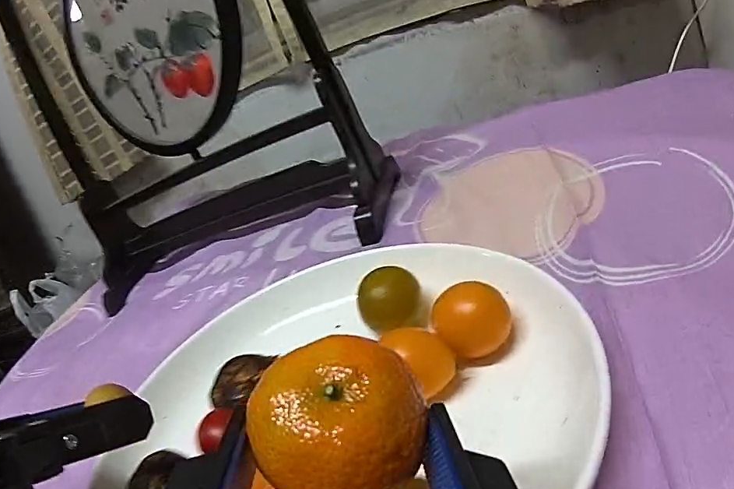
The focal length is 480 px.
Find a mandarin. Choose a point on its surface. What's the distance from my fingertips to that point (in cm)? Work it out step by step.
Where the fingertips would meet: pixel (347, 428), depth ≈ 12.9 cm
Mandarin: pixel (336, 420), depth ≈ 10.3 cm
Forward = object depth - fingertip depth = 10.3 - 12.9 = -2.6 cm
Right of the fingertips ≈ -0.3 cm
Down from the fingertips ≈ -0.9 cm
Total distance = sqrt(forward^2 + right^2 + down^2) = sqrt((-2.6)^2 + (-0.3)^2 + (-0.9)^2) = 2.8 cm
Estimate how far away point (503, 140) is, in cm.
43.3
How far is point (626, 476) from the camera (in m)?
0.147
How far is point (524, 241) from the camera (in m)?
0.297
